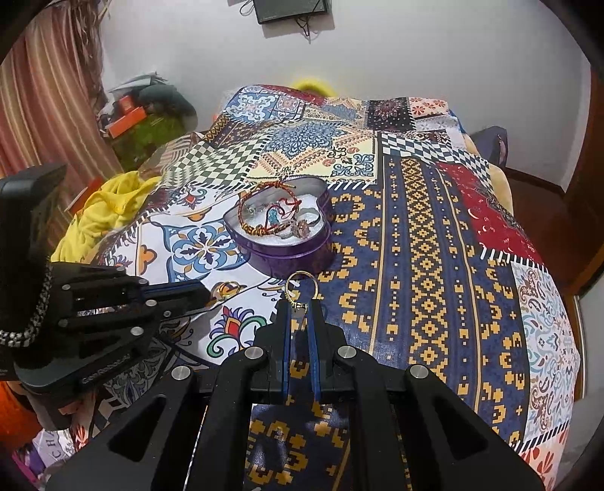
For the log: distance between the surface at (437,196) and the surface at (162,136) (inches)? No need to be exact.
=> roughly 68 in
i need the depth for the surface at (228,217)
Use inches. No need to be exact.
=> Depth: 8 in.
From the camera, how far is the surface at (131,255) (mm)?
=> The camera is 196 mm from the surface at (131,255).
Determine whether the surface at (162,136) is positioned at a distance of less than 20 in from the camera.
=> No
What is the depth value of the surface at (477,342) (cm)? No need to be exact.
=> Estimated at 10 cm.
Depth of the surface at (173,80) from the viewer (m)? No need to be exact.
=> Roughly 1.22 m from the viewpoint.
